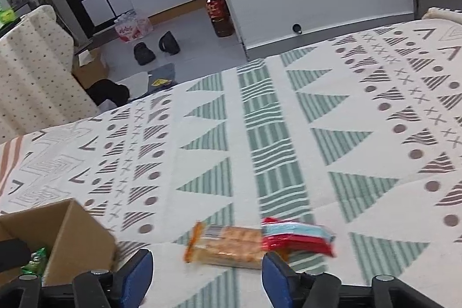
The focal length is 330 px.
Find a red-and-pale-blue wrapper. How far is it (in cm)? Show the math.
Pixel: (298, 236)
Opposite edges: (296, 251), (299, 222)
Size in the image = sqrt((299 - 296)^2 + (251 - 222)^2) = 29 px
Actual size: about 2.7 cm
Depth = focal length * actual size / size in the image = 330 * 2.7 / 29 = 30.7 cm
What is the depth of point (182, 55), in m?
1.87
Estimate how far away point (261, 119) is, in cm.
46.2
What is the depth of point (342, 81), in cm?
45.3
